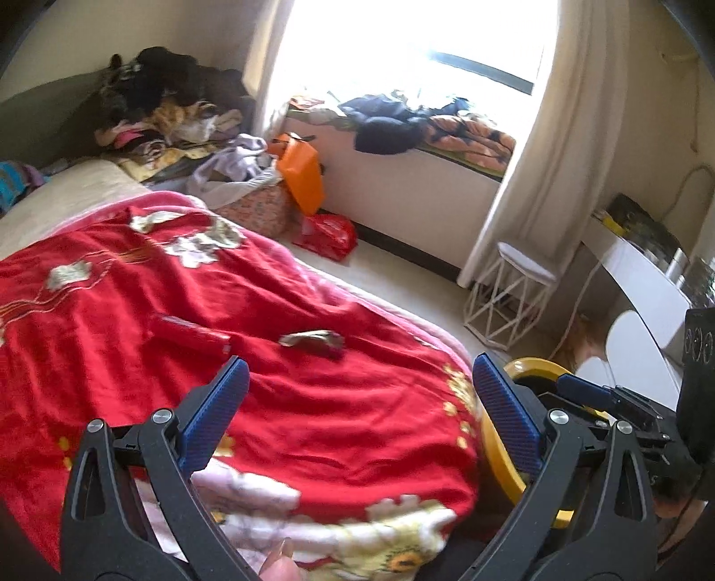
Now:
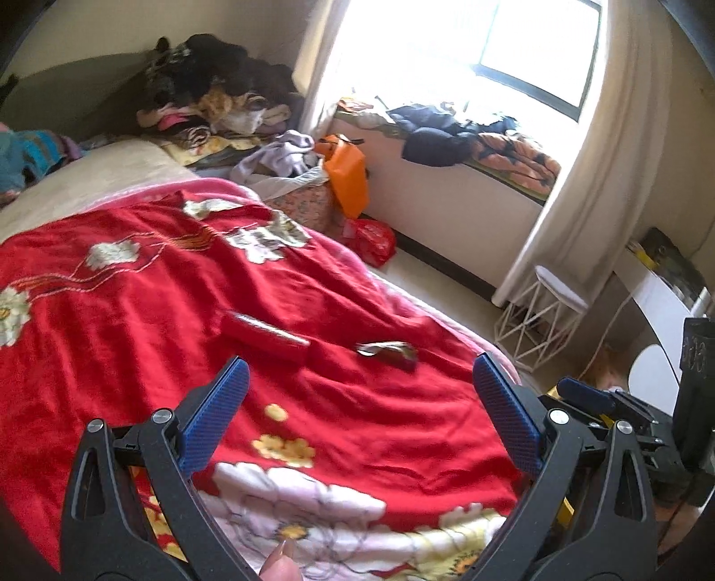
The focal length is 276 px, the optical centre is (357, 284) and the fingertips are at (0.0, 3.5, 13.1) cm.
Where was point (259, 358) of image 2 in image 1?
[186, 355]
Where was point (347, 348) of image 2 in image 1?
[269, 340]
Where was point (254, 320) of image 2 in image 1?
[181, 320]
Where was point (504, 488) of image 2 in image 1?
[448, 478]
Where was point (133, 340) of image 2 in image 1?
[83, 350]
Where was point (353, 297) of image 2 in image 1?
[278, 291]
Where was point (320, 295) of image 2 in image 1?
[244, 291]
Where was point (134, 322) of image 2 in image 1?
[83, 334]
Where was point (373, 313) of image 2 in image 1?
[297, 303]
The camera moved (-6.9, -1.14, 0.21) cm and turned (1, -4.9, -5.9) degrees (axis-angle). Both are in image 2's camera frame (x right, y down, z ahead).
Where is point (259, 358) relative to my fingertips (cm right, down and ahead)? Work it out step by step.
Same point in image 1: (186, 355)
Lens distortion: too large to triangulate
Depth by eye ≈ 25.6 cm
Right of the camera ≈ -9.7 cm
Down from the camera ≈ 7.3 cm
From the fingertips = (right, down, depth) - fingertips = (-9.7, 7.3, 25.6) - (0.0, 3.5, 13.1) = (-9.7, 3.8, 12.5) cm
If I closed now, would that point be between the fingertips? no
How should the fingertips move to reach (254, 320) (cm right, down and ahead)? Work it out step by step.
Same point in image 1: (181, 320)
Lens distortion: too large to triangulate
Depth by eye ≈ 26.4 cm
Right of the camera ≈ -10.4 cm
Down from the camera ≈ 3.6 cm
From the fingertips = (right, down, depth) - fingertips = (-10.4, 3.6, 26.4) - (0.0, 3.5, 13.1) = (-10.4, 0.1, 13.3) cm
If I closed now, would that point be between the fingertips? no
